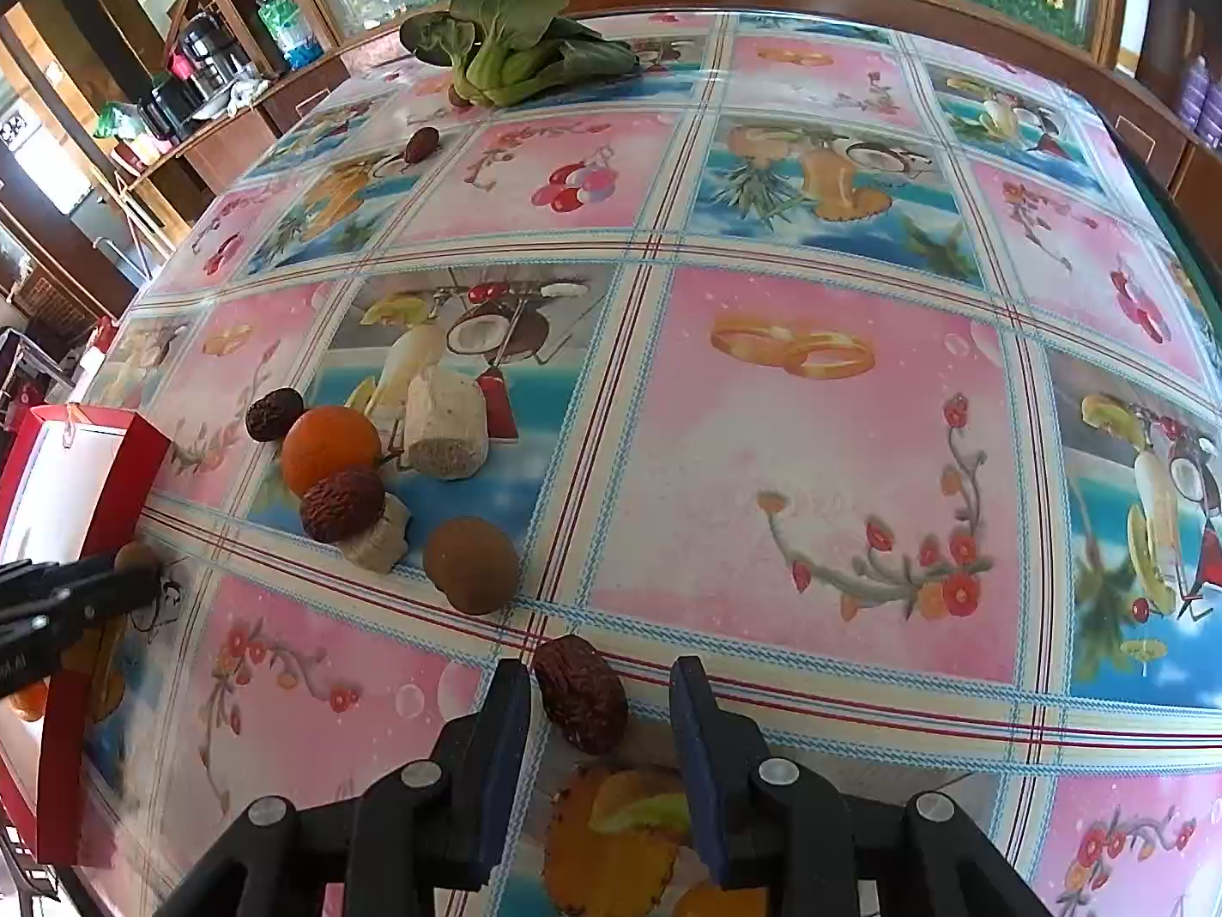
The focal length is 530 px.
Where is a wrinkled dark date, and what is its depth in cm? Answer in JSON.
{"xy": [582, 705], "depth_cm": 11.9}
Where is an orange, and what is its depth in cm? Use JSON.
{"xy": [329, 458], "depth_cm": 14.3}
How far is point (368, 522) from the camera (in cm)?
14.1
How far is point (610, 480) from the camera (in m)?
0.151
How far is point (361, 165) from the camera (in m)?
0.280
